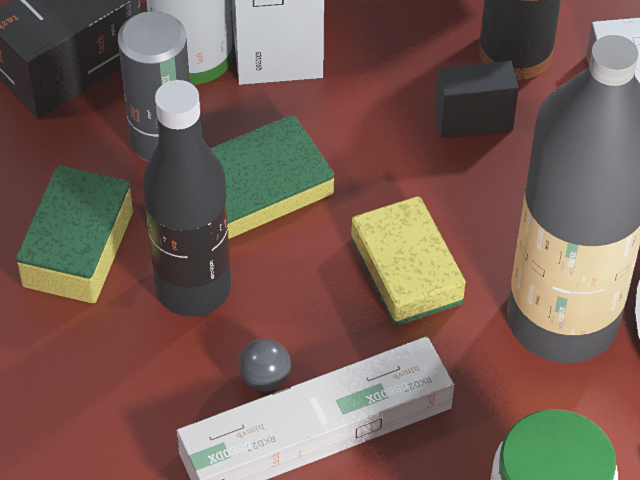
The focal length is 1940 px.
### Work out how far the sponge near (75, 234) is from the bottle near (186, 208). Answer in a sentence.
A straight line from the sponge near (75, 234) to the bottle near (186, 208) would be 0.14 m long.

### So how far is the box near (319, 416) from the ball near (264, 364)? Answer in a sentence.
The distance separating the box near (319, 416) and the ball near (264, 364) is roughly 0.06 m.

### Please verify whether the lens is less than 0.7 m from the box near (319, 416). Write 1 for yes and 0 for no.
0

